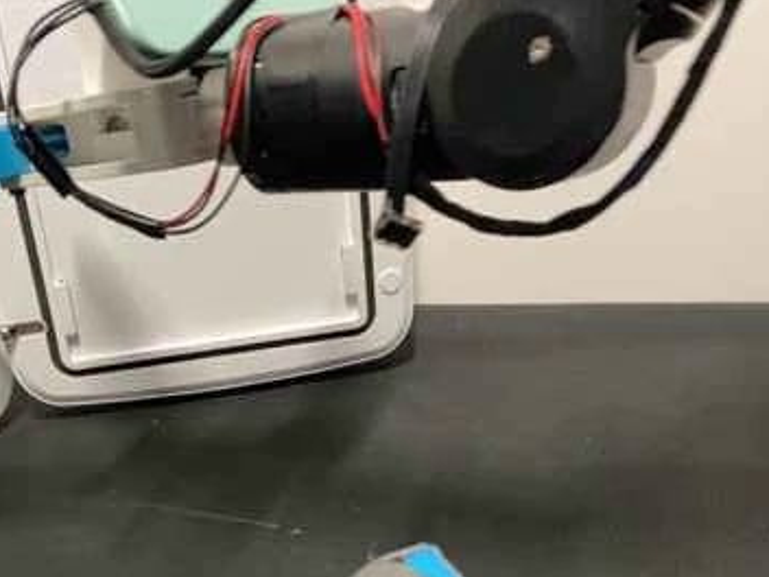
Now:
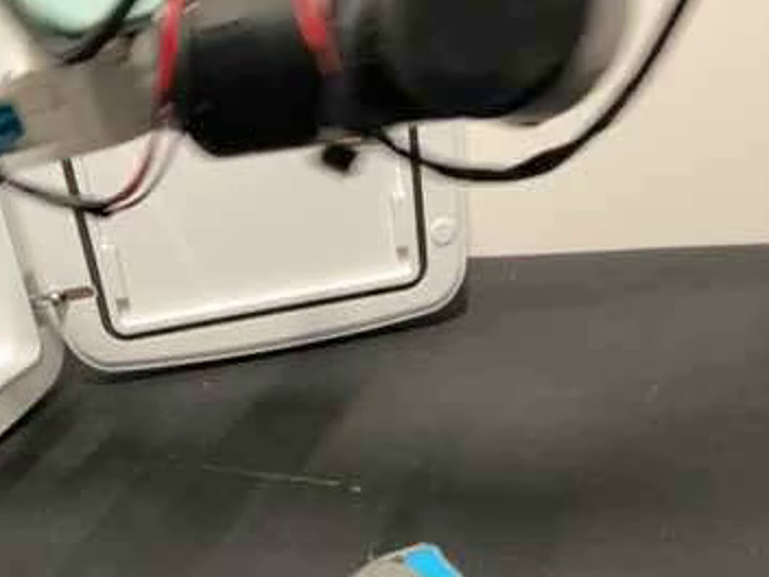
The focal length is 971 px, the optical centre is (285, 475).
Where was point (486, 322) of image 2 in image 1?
[433, 368]
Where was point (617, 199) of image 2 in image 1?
[560, 255]
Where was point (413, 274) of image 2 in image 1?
[362, 320]
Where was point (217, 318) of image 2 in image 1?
[167, 356]
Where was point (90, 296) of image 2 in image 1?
[40, 331]
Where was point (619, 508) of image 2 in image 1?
[548, 557]
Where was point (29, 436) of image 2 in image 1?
out of view
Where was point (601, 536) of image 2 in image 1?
out of view
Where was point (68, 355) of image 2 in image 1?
[16, 388]
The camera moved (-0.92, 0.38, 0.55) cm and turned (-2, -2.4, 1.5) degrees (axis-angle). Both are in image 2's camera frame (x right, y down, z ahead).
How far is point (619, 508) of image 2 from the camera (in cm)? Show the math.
In image 1: (548, 557)
Lens distortion: small
With the camera's turn undone = (548, 557) rotated by (2, 2.4, -1.5) degrees = (593, 516)
Parallax in x = 593 - 619 = -26 px
Pixels from centre = 593 - 285 = 308 px
Depth = (focal length * move right - pixels from centre * move ahead) / parallax = (971 * (-0.92) - 308 * 0.55) / (-26) = (-893.32 - 169.4) / (-26) = -1062.72 / (-26) = 40.9 cm
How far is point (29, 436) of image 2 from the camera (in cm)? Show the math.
In image 1: out of view, so can't triangulate
Depth: about 57.6 cm
